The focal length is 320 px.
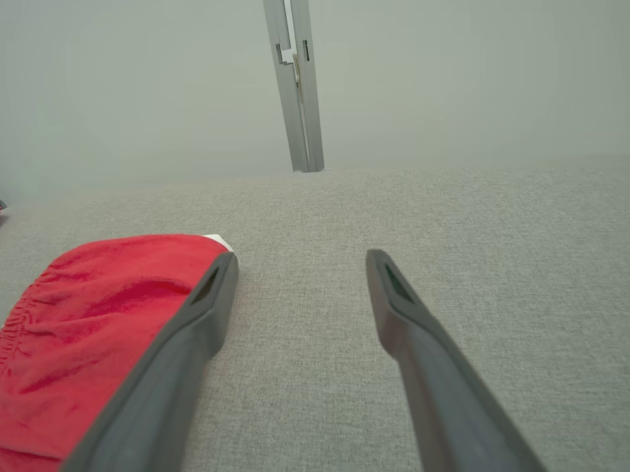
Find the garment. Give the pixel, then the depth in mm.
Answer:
(92, 314), 187 mm

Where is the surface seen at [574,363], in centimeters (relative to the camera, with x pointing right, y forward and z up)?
(14.5, 18.8, -7.2)

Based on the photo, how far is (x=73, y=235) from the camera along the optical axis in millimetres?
358

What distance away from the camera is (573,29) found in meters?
0.55

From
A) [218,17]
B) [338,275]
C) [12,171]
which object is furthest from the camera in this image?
[12,171]

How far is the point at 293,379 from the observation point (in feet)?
0.64

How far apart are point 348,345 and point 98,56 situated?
799 millimetres

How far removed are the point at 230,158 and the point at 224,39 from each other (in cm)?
24.8

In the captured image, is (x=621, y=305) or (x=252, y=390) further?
(x=621, y=305)

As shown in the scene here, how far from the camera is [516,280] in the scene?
23.8 cm

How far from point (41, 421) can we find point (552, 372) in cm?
27.5

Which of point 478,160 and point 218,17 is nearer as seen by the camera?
point 218,17

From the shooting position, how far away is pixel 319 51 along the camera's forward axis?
608 mm

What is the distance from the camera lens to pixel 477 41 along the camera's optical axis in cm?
57.1

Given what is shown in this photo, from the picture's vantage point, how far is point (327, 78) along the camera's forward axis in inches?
24.97

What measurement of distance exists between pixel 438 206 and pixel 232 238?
0.20 metres

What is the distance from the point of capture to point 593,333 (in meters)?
0.20

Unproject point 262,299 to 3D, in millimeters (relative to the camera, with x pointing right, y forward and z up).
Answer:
(-40, 243, -48)
